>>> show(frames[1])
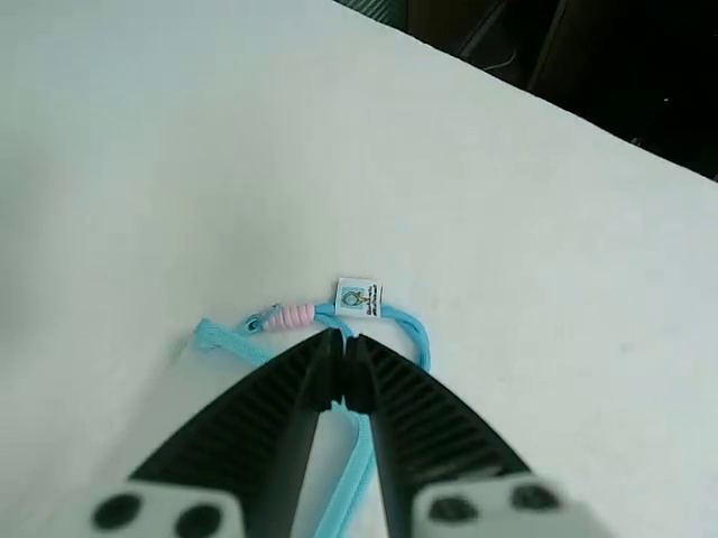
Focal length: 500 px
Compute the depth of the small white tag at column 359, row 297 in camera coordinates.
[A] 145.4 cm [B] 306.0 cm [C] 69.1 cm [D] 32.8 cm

[D] 32.8 cm

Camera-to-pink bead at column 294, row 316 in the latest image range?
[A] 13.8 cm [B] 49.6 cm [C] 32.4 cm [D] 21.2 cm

[C] 32.4 cm

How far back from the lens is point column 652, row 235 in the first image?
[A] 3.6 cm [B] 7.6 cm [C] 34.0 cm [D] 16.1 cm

[C] 34.0 cm

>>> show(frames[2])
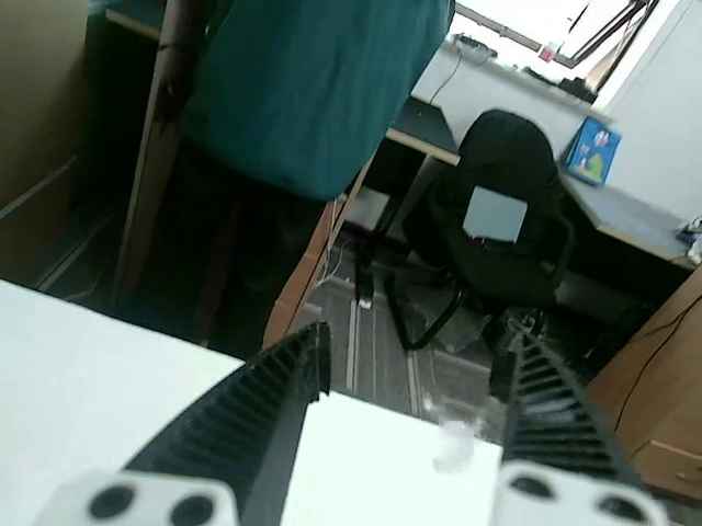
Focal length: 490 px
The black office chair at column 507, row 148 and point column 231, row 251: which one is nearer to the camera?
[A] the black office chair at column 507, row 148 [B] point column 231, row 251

[B] point column 231, row 251

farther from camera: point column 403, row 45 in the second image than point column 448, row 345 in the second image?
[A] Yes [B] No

[B] No

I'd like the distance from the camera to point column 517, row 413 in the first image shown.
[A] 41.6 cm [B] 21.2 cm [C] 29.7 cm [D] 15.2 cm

[C] 29.7 cm

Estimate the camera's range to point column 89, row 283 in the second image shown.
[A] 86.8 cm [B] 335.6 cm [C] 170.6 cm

[C] 170.6 cm

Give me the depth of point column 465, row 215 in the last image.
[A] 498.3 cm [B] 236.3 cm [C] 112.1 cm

[B] 236.3 cm

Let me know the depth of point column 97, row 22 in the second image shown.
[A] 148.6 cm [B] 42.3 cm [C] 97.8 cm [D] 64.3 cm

[A] 148.6 cm

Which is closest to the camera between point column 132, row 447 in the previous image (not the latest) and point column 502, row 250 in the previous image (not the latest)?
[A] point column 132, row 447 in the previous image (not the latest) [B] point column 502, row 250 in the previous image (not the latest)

[A] point column 132, row 447 in the previous image (not the latest)

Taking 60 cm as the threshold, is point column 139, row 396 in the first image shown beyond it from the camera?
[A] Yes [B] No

[B] No

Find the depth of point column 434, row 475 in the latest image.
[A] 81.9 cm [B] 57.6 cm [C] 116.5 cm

[B] 57.6 cm

